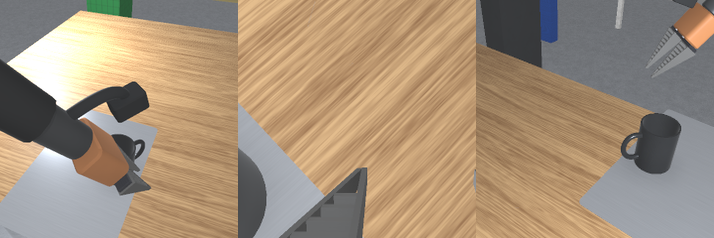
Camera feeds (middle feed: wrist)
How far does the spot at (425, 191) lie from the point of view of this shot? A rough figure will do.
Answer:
About 27 centimetres
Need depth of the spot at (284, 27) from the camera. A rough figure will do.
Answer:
About 31 centimetres
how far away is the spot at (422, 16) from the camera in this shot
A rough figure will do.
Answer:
About 31 centimetres
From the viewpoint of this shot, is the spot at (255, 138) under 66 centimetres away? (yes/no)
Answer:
Yes
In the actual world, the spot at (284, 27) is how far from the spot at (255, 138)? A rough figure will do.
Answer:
About 8 centimetres
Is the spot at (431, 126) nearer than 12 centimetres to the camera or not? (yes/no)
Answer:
No
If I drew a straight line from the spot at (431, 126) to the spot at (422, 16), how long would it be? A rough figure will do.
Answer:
About 8 centimetres
